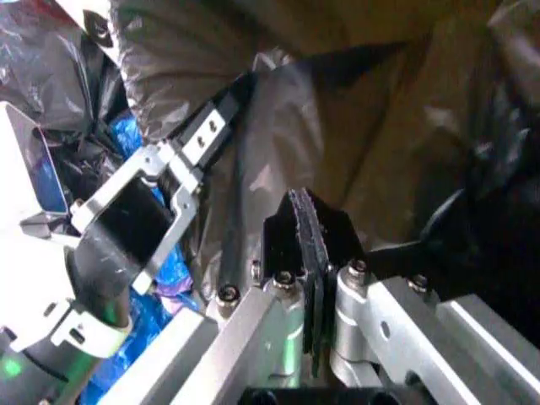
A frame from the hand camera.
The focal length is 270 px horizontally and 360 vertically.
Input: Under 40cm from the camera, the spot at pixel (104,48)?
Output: No.
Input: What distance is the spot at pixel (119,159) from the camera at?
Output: 51cm, roughly.
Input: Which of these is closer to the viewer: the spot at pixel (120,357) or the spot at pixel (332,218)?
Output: The spot at pixel (332,218) is in front.
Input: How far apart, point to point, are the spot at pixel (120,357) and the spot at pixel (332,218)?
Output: ~53cm
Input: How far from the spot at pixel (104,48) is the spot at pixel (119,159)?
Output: Just about 21cm.
